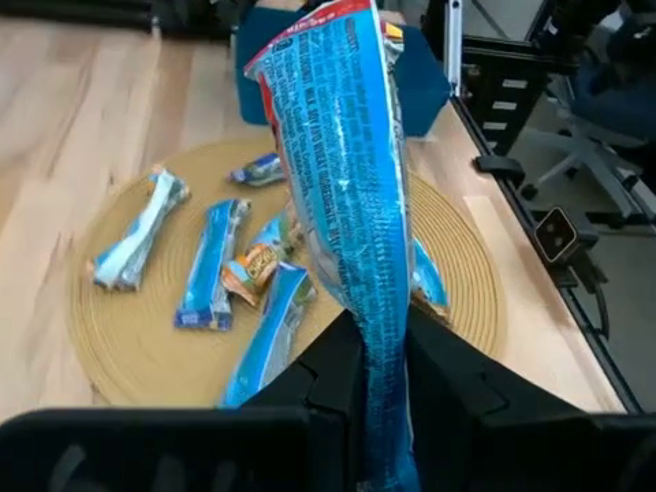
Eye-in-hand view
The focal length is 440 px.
Quick one: depth of the spot at (413, 131)? About 55.5 cm.
Guess how far the bar located at (343, 205) is from the lens. About 9.1 cm.
Measured from the camera, is the spot at (511, 103) farther than the spot at (243, 245)? Yes.
Which would the camera see as farther away: the spot at (160, 73) or the spot at (491, 227)? The spot at (160, 73).
In this picture, how far from the camera is the spot at (627, 390)? About 35.9 cm.
Give me the depth of the spot at (641, 324). About 153.5 cm.
